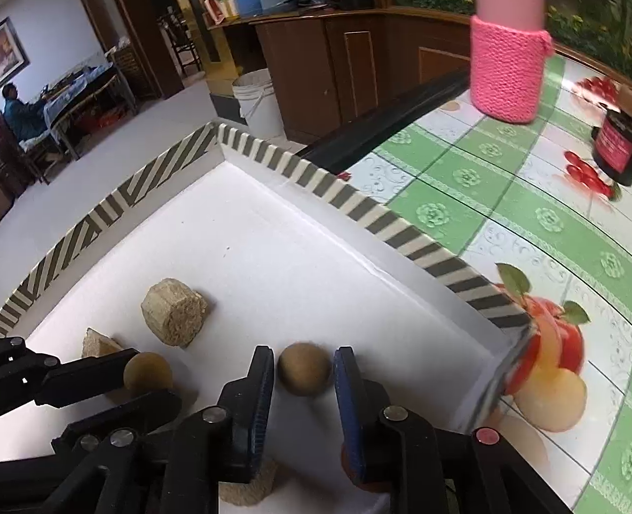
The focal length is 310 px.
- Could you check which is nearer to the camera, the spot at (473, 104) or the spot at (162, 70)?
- the spot at (473, 104)
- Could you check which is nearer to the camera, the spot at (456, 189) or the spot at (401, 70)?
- the spot at (456, 189)
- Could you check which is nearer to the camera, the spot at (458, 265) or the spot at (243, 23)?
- the spot at (458, 265)
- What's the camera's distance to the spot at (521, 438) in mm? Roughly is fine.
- about 98 mm
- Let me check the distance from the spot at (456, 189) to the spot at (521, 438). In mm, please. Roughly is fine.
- about 158 mm
